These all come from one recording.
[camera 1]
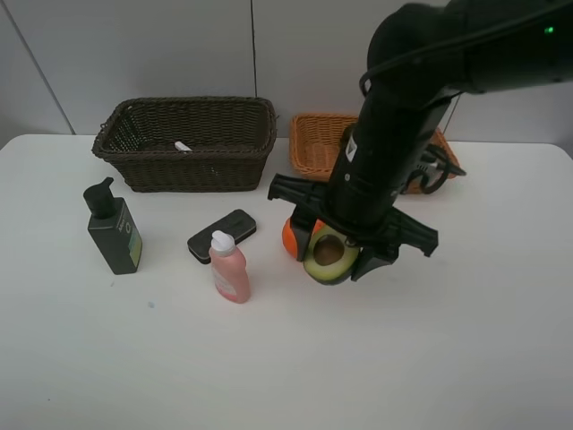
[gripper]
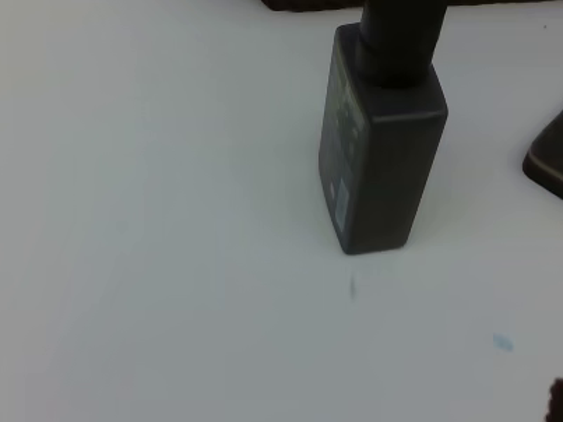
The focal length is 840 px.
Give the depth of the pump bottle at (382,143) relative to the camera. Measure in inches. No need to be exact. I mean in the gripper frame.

~14 inches

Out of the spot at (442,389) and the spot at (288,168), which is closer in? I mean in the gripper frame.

The spot at (442,389)

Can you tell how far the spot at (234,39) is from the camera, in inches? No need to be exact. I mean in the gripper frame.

~20 inches

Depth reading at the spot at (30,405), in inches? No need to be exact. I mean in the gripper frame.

~14 inches

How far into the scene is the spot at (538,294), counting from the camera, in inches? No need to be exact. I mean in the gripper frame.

~16 inches

